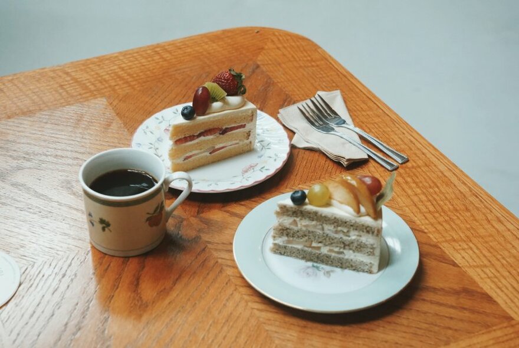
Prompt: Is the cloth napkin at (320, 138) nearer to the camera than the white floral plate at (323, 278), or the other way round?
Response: the white floral plate

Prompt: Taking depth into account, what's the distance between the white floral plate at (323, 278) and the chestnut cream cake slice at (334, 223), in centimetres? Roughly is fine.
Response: 5 centimeters

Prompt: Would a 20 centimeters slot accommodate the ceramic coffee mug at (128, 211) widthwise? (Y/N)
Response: Y

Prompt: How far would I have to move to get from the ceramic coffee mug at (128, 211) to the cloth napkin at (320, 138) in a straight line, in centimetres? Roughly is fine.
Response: 31 centimeters

